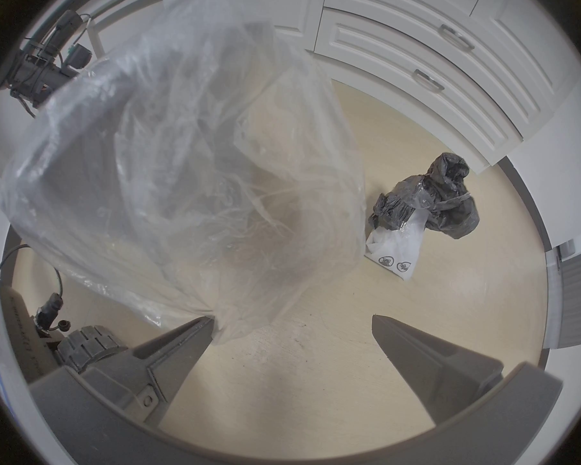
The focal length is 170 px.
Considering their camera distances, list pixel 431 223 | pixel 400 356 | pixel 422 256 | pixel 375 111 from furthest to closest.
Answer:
pixel 375 111 → pixel 422 256 → pixel 431 223 → pixel 400 356

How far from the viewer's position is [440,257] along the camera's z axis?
283 mm

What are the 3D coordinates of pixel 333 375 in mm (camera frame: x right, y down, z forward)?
(64, 211, 195)

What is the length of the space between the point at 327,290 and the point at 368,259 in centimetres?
8.9

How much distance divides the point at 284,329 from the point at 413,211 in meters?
0.238

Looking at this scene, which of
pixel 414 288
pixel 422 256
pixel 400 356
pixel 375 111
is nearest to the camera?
pixel 400 356

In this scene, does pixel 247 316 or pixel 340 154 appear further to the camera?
pixel 340 154

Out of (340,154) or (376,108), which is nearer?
(340,154)

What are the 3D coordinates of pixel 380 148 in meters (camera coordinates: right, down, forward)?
(0.229, -0.217, 0.370)

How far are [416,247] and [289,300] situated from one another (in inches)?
8.10

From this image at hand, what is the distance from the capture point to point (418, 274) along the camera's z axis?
0.264 metres

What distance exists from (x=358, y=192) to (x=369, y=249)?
0.118 metres

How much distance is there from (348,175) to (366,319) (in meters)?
0.262

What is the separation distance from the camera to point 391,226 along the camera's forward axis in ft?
0.685

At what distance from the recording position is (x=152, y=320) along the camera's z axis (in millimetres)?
184

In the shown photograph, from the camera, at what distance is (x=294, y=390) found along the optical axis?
0.598 feet

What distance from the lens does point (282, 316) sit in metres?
0.220

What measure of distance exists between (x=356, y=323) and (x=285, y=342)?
11.1 cm

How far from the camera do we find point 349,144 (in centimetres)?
35.5

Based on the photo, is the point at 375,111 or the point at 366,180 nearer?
the point at 366,180

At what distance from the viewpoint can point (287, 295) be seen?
230mm

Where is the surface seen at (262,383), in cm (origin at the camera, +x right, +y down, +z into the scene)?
(-4.0, 21.3, 18.3)

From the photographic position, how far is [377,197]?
12.12 inches
